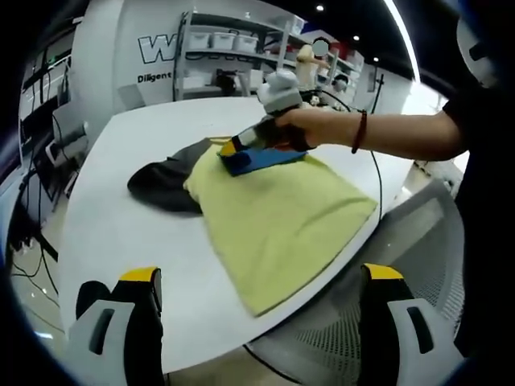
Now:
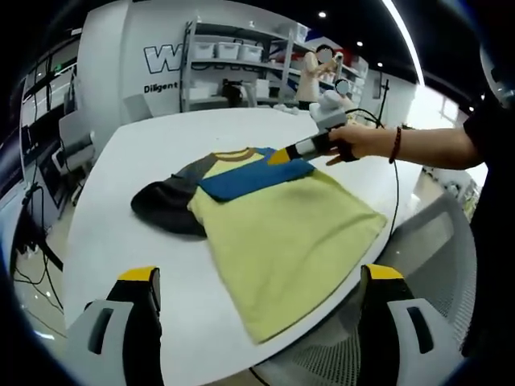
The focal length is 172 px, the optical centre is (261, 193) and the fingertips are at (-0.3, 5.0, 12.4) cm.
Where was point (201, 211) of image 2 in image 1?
[197, 189]
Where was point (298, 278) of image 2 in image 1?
[291, 253]
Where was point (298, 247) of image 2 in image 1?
[290, 225]
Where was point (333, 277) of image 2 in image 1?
[324, 254]
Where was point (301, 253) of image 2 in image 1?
[292, 232]
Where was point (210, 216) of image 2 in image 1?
[205, 194]
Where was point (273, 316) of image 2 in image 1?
[269, 289]
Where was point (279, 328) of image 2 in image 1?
[275, 301]
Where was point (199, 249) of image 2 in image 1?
[195, 226]
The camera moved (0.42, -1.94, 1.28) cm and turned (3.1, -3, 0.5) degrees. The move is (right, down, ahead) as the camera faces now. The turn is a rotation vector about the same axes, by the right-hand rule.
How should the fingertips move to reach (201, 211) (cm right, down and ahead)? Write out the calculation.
Same point in image 1: (197, 189)
Lens distortion: too large to triangulate
Depth by eye ≈ 28.4 cm
Right of the camera ≈ -10.4 cm
Down from the camera ≈ 3.0 cm
From the fingertips = (right, down, depth) - fingertips = (-10.4, 3.0, 28.4) - (-0.3, 5.0, 12.4) = (-10.1, -2.0, 16.0) cm
Between the fingers? no
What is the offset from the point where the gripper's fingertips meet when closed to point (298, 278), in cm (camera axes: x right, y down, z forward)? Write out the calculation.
Same point in image 1: (291, 253)
Lens distortion: too large to triangulate
Depth by eye ≈ 21.2 cm
Right of the camera ≈ 5.2 cm
Down from the camera ≈ 11.8 cm
From the fingertips = (right, down, depth) - fingertips = (5.2, 11.8, 21.2) - (-0.3, 5.0, 12.4) = (5.5, 6.8, 8.8) cm
Between the fingers? no
